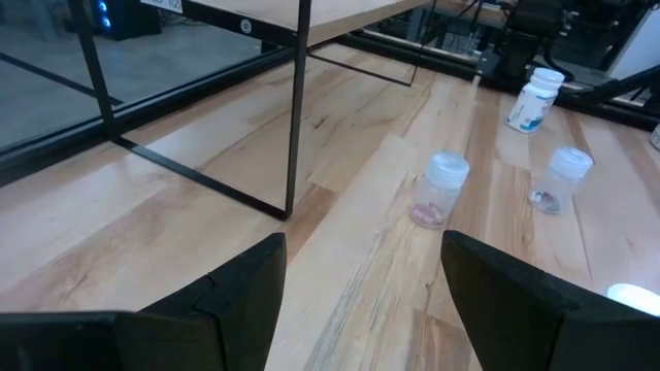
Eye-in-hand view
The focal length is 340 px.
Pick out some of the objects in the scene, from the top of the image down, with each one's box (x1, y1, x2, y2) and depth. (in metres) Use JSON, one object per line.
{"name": "wooden shelf black frame", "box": [68, 0, 411, 221], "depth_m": 0.195}
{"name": "clear plastic bottle", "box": [529, 147, 593, 214], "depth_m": 0.319}
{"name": "white round lid", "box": [550, 147, 594, 181], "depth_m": 0.312}
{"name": "clear plastic bottle", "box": [410, 151, 469, 229], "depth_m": 0.272}
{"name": "white round lid", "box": [426, 151, 470, 189], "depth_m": 0.267}
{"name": "white round lid", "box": [606, 283, 660, 316], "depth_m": 0.155}

